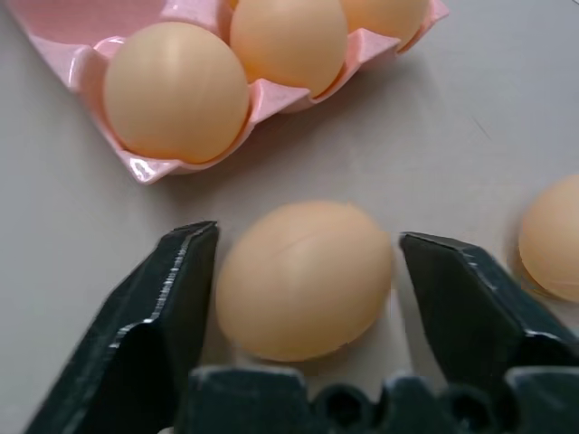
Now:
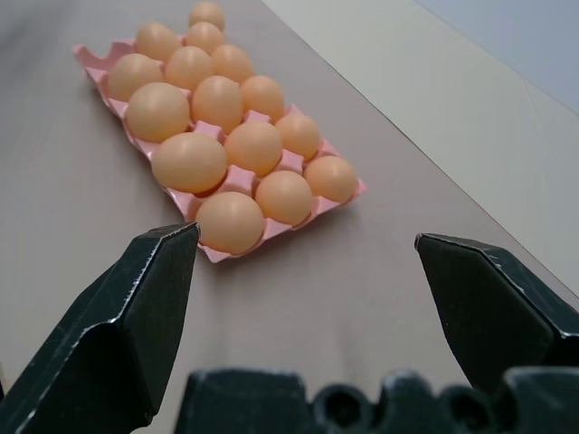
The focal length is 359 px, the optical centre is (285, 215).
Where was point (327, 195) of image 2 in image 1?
[376, 26]
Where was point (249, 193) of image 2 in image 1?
[214, 33]
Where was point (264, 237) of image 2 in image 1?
[254, 118]
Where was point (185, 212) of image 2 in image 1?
[76, 87]
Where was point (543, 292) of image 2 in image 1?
on the gripper
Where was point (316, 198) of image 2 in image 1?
[354, 35]
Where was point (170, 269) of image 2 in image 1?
on the gripper
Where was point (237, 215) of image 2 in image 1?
[179, 70]
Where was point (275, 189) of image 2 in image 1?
[265, 12]
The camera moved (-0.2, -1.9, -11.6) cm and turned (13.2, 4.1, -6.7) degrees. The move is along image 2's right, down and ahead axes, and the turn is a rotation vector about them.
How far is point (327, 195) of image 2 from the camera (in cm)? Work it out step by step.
In image 1: (376, 26)
Lens distortion: small
Without the rotation = (376, 26) rotated by (-13.2, -4.1, 6.7) degrees = (357, 133)
Parallax in y = 133 - 195 = -62 px
Pixels from centre = 133 - 215 = -82 px
Depth = (focal length · move down - pixels from centre · move ahead) / parallax = (359 · (-1.9) - (-82) · (-11.6)) / (-62) = (-682.1 - 951.2) / (-62) = -1633.3 / (-62) = 26.3 cm
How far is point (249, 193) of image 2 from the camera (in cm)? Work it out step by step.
In image 1: (214, 33)
Lens distortion: small
Without the rotation = (214, 33) rotated by (-13.2, -4.1, 6.7) degrees = (210, 118)
Parallax in y = 118 - 193 = -75 px
Pixels from centre = 118 - 215 = -97 px
Depth = (focal length · move down - pixels from centre · move ahead) / parallax = (359 · (-1.9) - (-97) · (-11.6)) / (-75) = (-682.1 - 1125.2) / (-75) = -1807.3 / (-75) = 24.1 cm
